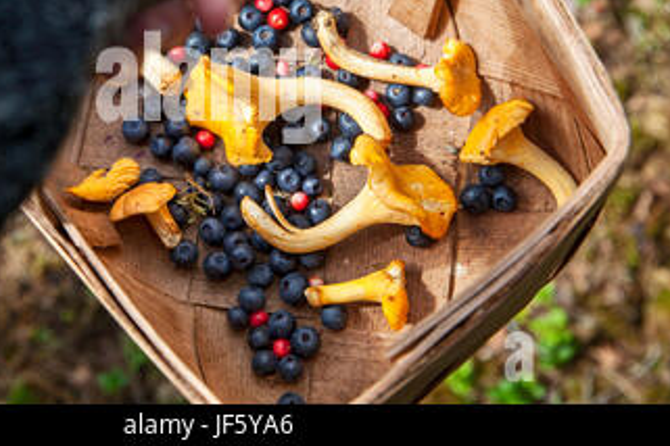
1. Tell me the actual length of the chanterelle mushroom located at (255, 103). Answer in a sentence.
The actual length of the chanterelle mushroom located at (255, 103) is close to 3.1 inches.
2. Tell me how far it is between the chanterelle mushroom located at (255, 103) and the yellow mushroom cap located at (405, 188). Answer in a sentence.
The Euclidean distance from the chanterelle mushroom located at (255, 103) to the yellow mushroom cap located at (405, 188) measures 2.2 inches.
3. What is the length of the yellow mushroom cap located at (405, 188) at its widest or tallest, whichever is longer? Answer in a sentence.
The real-world length of the yellow mushroom cap located at (405, 188) comes to approximately 1.4 inches.
4. How far into the scene is the chanterelle mushroom located at (255, 103), counting from the camera? Answer in a sentence.
The chanterelle mushroom located at (255, 103) is at a depth of 15.9 inches.
